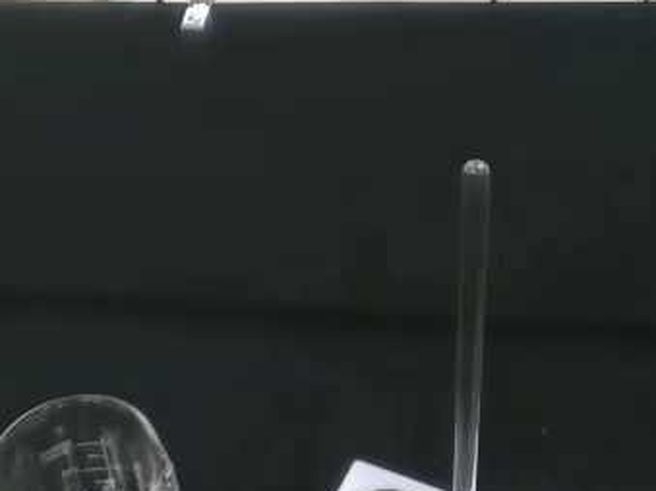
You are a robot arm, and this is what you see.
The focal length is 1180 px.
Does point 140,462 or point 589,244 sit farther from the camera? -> point 589,244
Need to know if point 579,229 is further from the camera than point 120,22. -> no
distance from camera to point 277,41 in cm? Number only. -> 87.2
